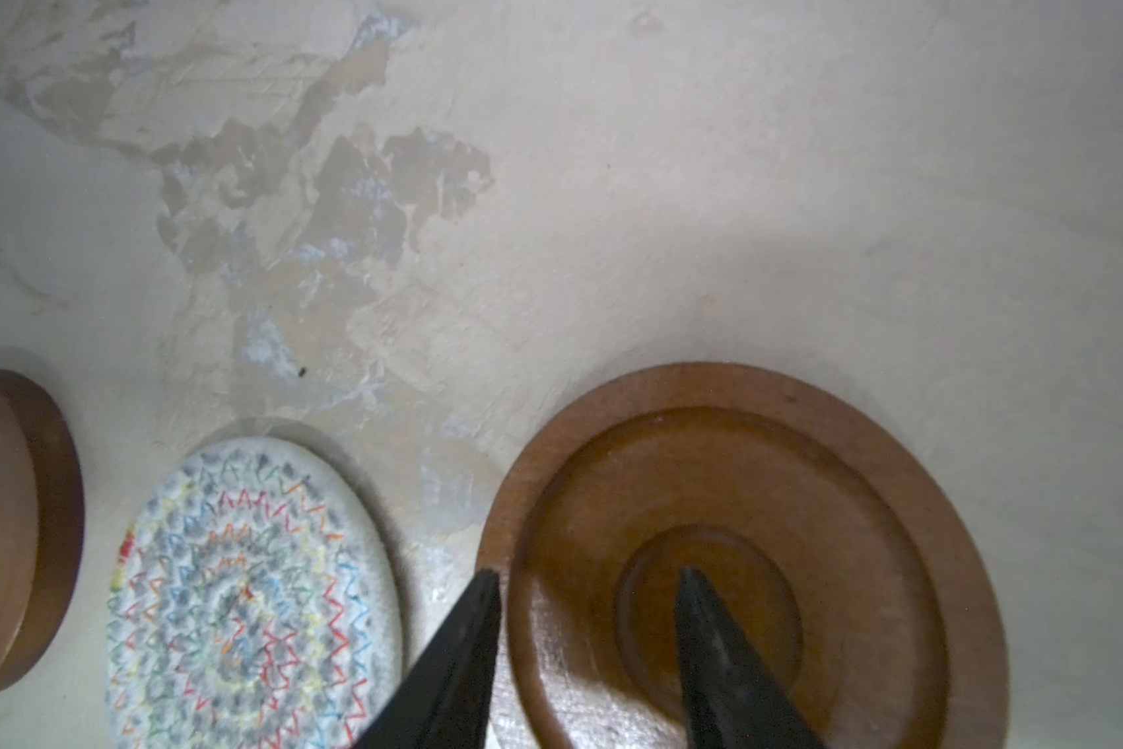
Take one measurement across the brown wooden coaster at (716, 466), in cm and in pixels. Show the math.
Physical size: about 10.6 cm
Opposite edges: (478, 556), (978, 556)
Size in the image = 978 - 478 = 500 px
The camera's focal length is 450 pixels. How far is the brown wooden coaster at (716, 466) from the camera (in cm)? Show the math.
Depth = focal length * physical size / size in the image = 450 * 10.6 / 500 = 9.5 cm
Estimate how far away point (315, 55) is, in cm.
15.0
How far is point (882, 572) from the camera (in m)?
0.091
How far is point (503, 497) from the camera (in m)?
0.110
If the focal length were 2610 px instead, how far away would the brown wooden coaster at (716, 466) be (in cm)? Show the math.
Depth = focal length * physical size / size in the image = 2610 * 10.6 / 500 = 55.3 cm
